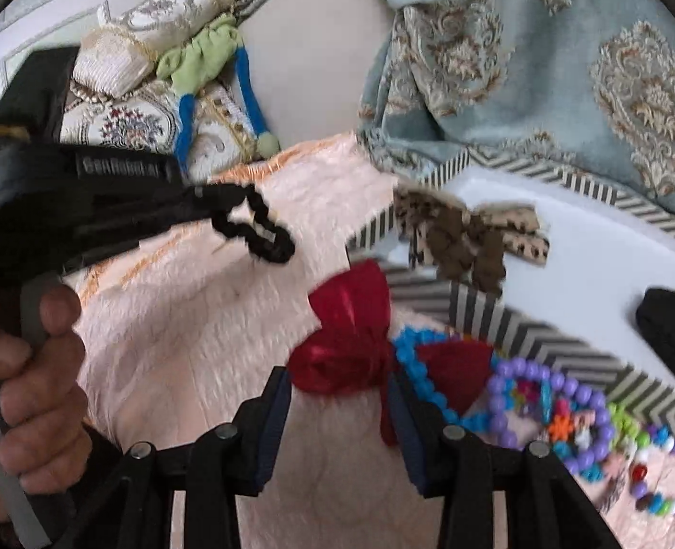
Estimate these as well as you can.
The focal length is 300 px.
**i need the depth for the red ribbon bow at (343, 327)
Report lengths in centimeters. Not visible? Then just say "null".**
15.5 centimetres

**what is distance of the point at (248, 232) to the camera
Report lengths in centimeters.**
15.9 centimetres

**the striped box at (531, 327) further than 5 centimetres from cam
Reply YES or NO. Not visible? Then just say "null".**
YES

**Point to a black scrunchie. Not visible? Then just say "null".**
(248, 232)

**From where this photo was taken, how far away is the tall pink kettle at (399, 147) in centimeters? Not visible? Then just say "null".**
null

